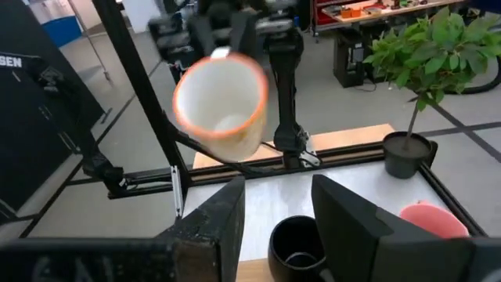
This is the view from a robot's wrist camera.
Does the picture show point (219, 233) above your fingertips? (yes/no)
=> No.
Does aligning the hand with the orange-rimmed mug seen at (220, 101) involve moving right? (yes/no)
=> No.
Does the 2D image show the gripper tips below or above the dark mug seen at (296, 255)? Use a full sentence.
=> In the 2D image, the gripper tips are above the dark mug seen at (296, 255).
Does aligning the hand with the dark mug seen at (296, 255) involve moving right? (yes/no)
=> Yes.
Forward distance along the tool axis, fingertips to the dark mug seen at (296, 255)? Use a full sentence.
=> Measured along the approach axis, the fingertips are short of the dark mug seen at (296, 255) by 9.4in.
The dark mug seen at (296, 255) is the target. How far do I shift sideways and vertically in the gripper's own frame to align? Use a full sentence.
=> The alignment correction needed for the dark mug seen at (296, 255) in the tool frame is 2.6in to the right and 10.9in down.
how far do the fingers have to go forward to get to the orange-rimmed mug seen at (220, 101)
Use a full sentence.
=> Measured along the approach axis, the fingertips are short of the orange-rimmed mug seen at (220, 101) by 6.1in.
